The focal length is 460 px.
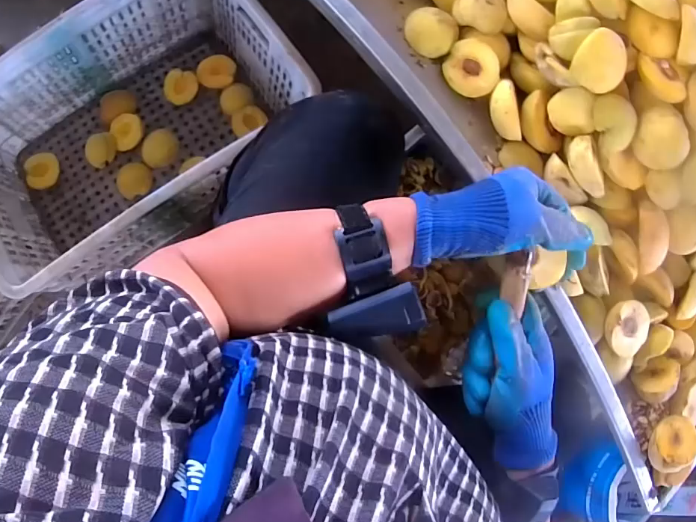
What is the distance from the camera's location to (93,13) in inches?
22.00

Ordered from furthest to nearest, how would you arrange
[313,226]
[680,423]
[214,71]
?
[214,71], [680,423], [313,226]

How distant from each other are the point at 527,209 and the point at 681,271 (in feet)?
1.158

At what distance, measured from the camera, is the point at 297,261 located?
0.327 m

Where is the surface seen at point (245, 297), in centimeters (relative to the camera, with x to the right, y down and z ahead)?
(-7.3, 2.6, 32.3)

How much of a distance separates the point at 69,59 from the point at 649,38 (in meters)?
0.831

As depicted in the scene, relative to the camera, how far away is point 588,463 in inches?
25.58

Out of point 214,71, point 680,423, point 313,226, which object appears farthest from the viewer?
point 214,71

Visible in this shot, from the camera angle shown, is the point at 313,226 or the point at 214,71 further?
the point at 214,71

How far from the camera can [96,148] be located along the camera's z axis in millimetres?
748

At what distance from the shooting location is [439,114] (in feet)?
1.418

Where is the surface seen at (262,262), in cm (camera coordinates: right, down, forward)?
(-6.0, 0.1, 32.0)

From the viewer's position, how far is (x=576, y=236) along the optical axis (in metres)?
0.329

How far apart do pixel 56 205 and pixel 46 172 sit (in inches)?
2.75

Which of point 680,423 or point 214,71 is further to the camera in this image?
point 214,71

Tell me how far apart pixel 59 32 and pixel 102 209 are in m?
0.355

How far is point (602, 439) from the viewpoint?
2.096ft

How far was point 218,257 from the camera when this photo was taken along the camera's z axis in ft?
1.040

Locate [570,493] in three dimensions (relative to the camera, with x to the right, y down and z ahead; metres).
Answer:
(0.427, 0.424, 0.701)

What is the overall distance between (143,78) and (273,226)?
26.93 inches

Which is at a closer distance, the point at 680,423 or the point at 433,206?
the point at 433,206

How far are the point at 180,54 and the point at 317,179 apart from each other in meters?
0.602

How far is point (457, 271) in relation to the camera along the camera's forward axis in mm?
835
